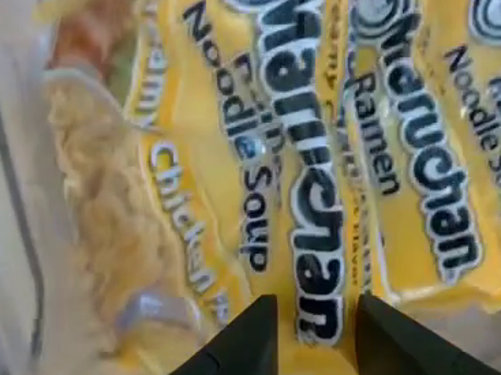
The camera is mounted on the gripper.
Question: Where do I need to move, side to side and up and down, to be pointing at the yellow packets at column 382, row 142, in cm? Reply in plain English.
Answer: Move 1.9 centimeters to the right and 3.8 centimeters up.

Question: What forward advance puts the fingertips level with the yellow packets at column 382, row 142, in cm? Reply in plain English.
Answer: It's 3.0 centimeters.

